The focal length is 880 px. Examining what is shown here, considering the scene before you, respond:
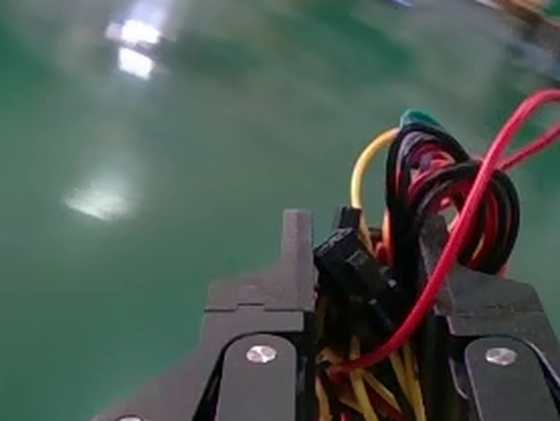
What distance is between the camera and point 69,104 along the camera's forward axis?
308.4cm

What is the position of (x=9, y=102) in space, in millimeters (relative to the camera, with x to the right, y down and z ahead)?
(-888, -354, 2933)

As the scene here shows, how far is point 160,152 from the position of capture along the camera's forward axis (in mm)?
3023

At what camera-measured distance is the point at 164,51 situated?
12.620ft

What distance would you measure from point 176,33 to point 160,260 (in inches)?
74.16

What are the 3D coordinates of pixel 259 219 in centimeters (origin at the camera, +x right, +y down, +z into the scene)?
(-6.4, 3.1, 289.3)

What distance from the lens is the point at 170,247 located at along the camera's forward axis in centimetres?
256.1

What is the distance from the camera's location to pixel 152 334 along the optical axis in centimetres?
219.8

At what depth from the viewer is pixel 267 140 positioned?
135.70 inches

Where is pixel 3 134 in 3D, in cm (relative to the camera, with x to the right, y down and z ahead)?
(-84.7, -23.1, 273.4)

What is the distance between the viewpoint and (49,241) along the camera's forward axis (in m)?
2.37

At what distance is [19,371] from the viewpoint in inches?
75.72

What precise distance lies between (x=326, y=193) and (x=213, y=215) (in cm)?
59.5

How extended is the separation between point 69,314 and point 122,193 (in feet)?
2.12

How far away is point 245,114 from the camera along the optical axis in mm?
3601
